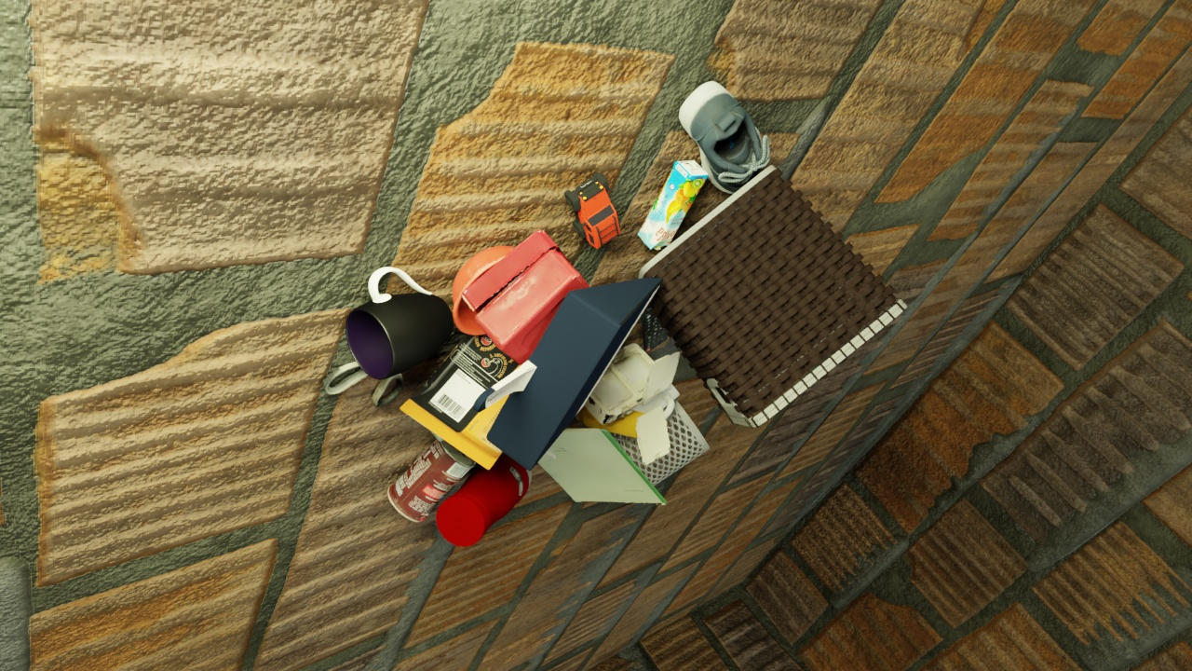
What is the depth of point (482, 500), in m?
1.277
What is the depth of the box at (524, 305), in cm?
99.8
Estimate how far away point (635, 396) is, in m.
1.262
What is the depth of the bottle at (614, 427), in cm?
140.3
